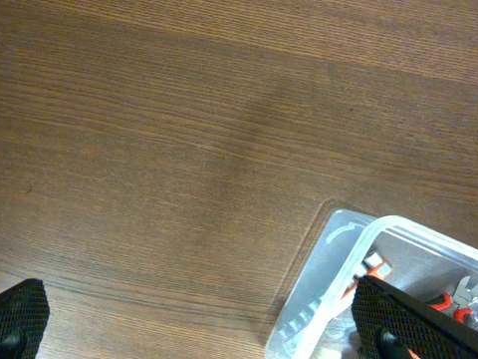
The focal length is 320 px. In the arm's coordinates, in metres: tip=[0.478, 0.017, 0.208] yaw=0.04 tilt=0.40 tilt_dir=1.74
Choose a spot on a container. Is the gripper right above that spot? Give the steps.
Container: pixel (386, 247)
Going straight down, the gripper lands at: (214, 202)
Offset right in the picture ≈ 0.165 m
Offset up in the picture ≈ -0.041 m
Picture right, in the arm's axes = (cos(yaw), sin(yaw)) = (cos(0.04), sin(0.04)) = (0.999, 0.040)
Picture up, in the arm's axes = (-sin(yaw), cos(yaw)) = (-0.040, 0.999)
Move = offset right × picture right + offset up × picture up = 0.165 × (0.999, 0.040) + (-0.041) × (-0.040, 0.999) = (0.166, -0.034) m
Target = tip + move = (0.478, 0.017) + (0.166, -0.034) = (0.644, -0.017) m
Length of the move = √(0.166² + (-0.034)²) = 0.169 m
Lined up (within 0.02 m)? 0.169 ≥ 0.02, so no
